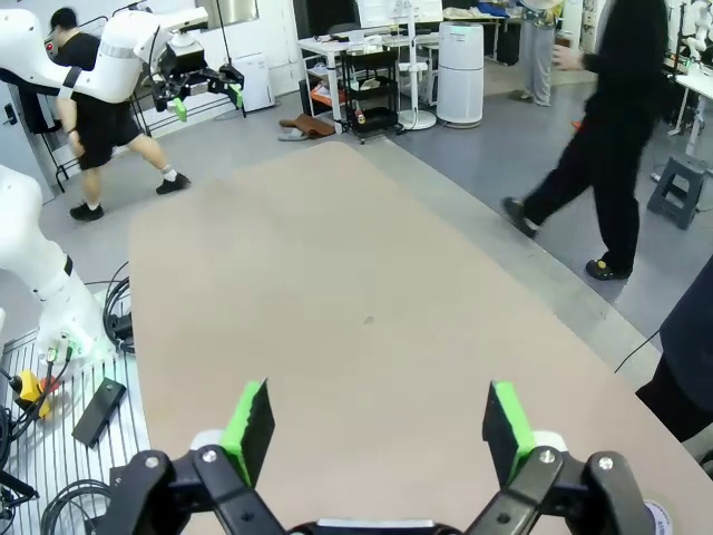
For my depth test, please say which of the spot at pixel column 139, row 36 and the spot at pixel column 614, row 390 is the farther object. The spot at pixel column 139, row 36
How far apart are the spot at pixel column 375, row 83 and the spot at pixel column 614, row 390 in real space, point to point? 108.7 inches
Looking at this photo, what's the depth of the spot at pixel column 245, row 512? 3.0 inches
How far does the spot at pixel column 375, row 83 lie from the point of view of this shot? 105.9 inches
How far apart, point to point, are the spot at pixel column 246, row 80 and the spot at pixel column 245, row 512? 154.5 inches
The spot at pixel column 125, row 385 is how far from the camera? 27.1 inches
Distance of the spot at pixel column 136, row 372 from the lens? 28.0 inches
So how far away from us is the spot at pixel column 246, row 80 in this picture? 131.5 inches
